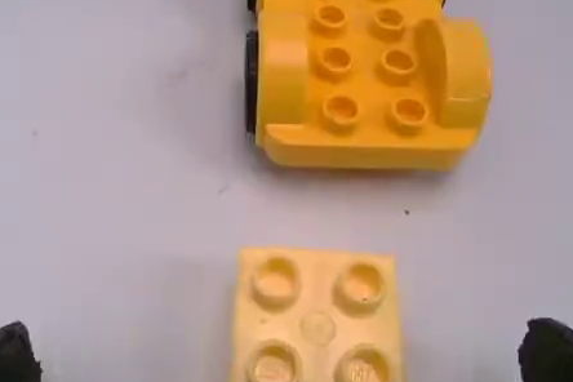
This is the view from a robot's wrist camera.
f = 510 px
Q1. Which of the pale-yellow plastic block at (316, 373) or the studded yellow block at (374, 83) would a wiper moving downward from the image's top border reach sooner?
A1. the studded yellow block

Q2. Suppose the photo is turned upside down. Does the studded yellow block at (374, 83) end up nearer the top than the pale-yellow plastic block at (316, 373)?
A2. no

